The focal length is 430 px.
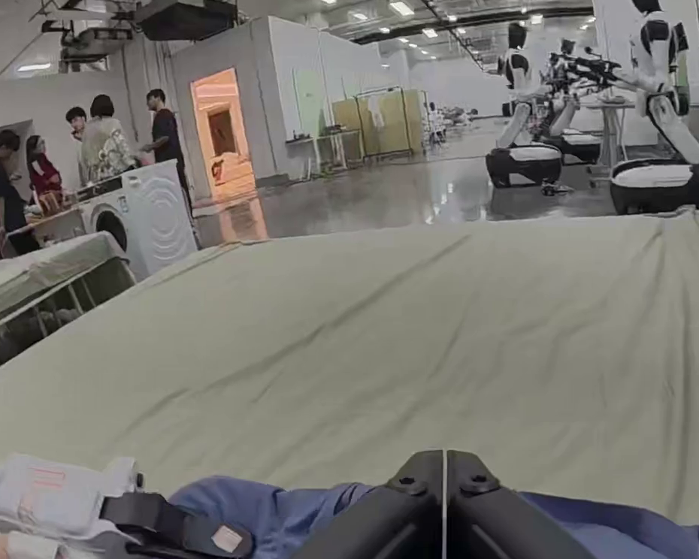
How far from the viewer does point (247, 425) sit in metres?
0.49

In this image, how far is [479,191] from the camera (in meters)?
4.02

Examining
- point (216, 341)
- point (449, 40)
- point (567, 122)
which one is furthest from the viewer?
point (449, 40)

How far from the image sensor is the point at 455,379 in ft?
1.59

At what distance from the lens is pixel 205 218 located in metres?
6.04

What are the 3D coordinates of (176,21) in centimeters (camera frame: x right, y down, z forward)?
(-310.3, -417.2, 601.7)

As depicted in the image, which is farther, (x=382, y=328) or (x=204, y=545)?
(x=382, y=328)

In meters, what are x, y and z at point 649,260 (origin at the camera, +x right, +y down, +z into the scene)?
(0.556, -0.037, 0.659)

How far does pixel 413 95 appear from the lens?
7.32m

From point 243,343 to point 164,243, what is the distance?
2539mm

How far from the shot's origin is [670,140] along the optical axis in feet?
6.38

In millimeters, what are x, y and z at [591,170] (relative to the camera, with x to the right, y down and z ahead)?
(2478, -1165, 3834)

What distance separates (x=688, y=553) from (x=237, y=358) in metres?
0.63

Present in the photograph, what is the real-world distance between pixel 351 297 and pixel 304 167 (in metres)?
7.13

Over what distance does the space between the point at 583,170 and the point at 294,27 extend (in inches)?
233.57

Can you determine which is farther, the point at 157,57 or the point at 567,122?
the point at 157,57

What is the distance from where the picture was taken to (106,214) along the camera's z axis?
2.74m

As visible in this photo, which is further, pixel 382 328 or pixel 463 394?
pixel 382 328

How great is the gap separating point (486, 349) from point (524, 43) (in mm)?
3830

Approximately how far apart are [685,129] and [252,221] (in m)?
4.42

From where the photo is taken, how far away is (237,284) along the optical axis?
104.5 centimetres

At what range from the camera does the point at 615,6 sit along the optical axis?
4123 mm

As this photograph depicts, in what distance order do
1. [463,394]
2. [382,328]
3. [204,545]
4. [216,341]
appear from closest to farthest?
[204,545] → [463,394] → [382,328] → [216,341]
